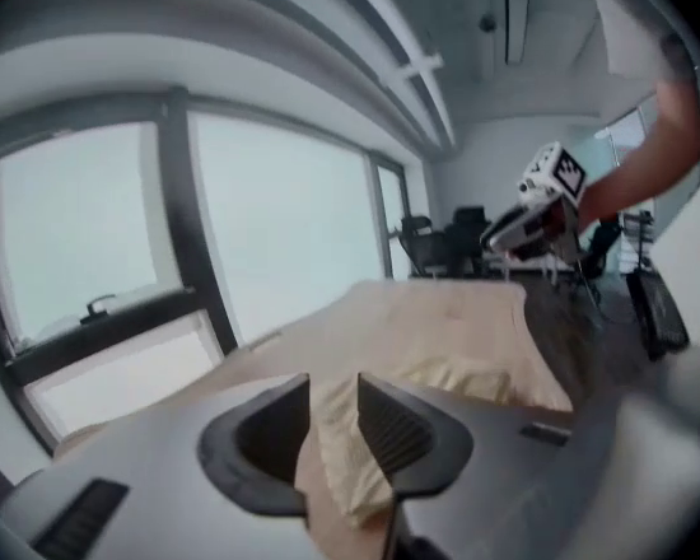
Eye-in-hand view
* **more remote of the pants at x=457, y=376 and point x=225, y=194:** point x=225, y=194
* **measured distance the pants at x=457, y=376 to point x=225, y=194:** 108.9 cm
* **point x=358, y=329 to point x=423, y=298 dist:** 30.9 cm
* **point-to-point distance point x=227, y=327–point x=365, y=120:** 164.7 cm
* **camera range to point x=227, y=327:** 69.9 cm
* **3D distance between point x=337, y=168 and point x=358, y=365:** 153.0 cm
